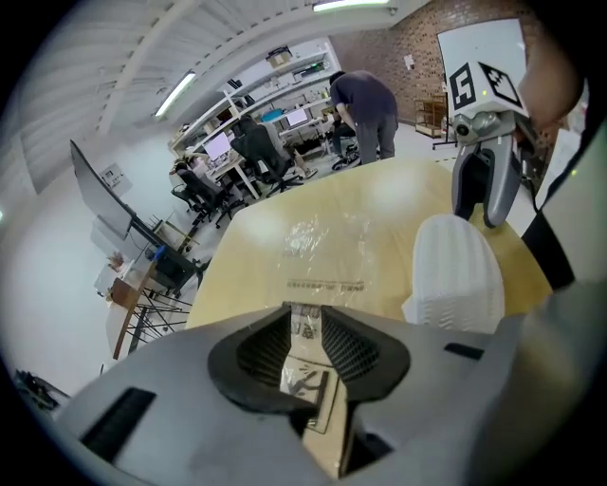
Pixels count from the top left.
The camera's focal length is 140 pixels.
- What's the z-distance of point [405, 121] from the camera?
- 2.83 meters
- Say whether point [315, 122] is located less than 4.5 meters from the camera that shot this.
- yes
- 1 meter — is point [305, 149] closer than that to the camera?
- no
- Point [273, 296] is how far from the camera?
- 0.21 meters
